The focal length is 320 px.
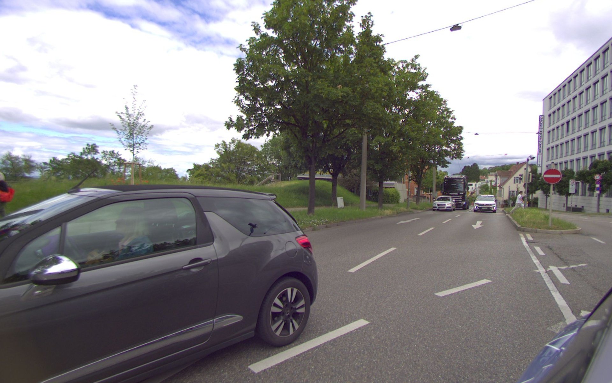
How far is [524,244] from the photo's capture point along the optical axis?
912 centimetres

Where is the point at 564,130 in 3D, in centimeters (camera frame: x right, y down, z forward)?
(4817, -1018, 5798)

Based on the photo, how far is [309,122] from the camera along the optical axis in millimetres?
16060

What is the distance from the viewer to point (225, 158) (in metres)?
75.8

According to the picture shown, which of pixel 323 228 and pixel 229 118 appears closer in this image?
pixel 323 228

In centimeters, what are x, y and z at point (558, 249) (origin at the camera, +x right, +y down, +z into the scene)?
(673, 156, 830)

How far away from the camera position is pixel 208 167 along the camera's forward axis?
77.6 m

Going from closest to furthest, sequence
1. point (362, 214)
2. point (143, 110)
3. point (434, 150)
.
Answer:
point (143, 110), point (362, 214), point (434, 150)

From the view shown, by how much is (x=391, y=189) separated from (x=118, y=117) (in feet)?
116

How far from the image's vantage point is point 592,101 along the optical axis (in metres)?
46.7

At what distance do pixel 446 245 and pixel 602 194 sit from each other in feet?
140

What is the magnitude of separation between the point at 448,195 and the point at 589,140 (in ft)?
115

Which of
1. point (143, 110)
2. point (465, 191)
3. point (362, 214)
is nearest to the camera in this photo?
point (143, 110)

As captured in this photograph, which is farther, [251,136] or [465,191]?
[465,191]

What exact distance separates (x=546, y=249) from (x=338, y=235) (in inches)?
221

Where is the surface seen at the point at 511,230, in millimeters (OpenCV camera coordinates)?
(7939, 1571, 11981)

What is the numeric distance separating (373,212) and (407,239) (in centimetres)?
896

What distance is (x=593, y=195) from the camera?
1795 inches

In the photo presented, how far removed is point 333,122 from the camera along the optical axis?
15230 millimetres

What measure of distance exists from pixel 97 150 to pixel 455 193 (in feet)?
261

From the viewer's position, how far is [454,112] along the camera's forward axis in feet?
104

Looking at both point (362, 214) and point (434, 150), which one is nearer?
point (362, 214)

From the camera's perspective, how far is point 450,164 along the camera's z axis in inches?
1302
